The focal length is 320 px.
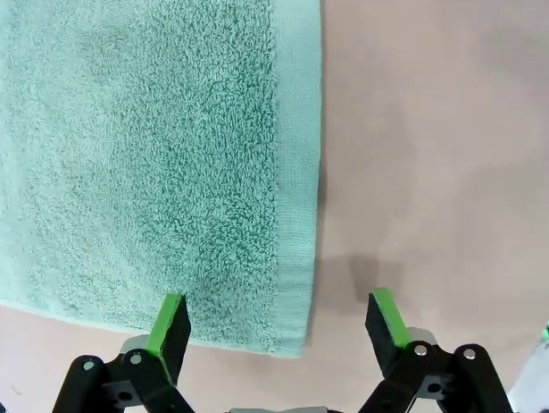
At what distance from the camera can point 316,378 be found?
0.17 metres

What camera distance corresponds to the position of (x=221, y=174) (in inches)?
5.26

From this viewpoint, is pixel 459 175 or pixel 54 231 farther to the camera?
pixel 54 231

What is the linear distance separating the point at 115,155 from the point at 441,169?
0.14 m

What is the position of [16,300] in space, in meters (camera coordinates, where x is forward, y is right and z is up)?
(0.181, -0.195, -0.070)

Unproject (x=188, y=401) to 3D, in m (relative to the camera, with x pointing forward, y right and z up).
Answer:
(0.195, -0.061, -0.138)

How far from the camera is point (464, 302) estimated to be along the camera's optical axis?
0.482 feet

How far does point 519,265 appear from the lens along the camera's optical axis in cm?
13.7

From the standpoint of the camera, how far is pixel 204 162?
13.3 cm

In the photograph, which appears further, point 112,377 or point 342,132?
point 342,132

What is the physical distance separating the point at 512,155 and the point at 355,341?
12.4 centimetres

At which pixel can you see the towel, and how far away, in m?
[154,150], 0.133 m

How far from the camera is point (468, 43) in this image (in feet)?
0.34

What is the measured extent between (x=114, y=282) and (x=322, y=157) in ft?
0.42

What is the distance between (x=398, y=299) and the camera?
0.489 ft

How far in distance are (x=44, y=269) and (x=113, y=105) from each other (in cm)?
11.8

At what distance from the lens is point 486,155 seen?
0.12 meters

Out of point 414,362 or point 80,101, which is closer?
point 414,362
